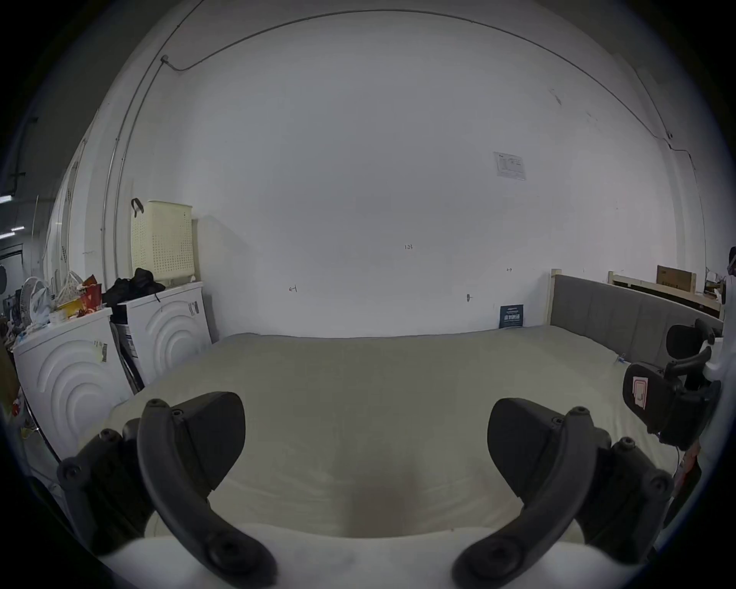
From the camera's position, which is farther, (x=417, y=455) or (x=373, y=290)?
(x=373, y=290)

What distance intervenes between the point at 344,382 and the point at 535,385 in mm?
658

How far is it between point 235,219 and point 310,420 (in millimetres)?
1189

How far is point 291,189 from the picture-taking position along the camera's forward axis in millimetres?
1065

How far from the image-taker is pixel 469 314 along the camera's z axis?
1.15m

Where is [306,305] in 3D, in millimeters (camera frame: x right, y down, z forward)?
(-349, 55, 1181)

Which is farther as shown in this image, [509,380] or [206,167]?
[206,167]

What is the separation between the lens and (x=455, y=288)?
3.708 feet

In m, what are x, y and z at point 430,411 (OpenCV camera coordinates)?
(0.171, 0.319, 0.531)

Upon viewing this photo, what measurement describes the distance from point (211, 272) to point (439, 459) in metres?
1.52

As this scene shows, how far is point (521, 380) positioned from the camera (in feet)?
1.93

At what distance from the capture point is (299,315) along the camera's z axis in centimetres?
119.4

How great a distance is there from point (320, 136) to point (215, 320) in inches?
52.65

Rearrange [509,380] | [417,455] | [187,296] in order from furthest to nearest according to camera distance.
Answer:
1. [187,296]
2. [509,380]
3. [417,455]

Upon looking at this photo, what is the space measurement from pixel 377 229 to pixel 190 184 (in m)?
1.39

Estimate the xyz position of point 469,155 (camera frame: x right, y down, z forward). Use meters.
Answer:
(0.568, -0.795, 0.984)

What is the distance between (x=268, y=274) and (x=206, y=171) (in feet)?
2.96

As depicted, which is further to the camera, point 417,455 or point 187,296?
point 187,296

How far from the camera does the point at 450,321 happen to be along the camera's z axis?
116.2cm

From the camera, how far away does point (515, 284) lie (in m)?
1.11

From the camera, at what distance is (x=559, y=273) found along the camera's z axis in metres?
0.98

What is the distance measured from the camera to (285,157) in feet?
3.36

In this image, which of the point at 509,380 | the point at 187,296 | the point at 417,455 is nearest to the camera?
the point at 417,455
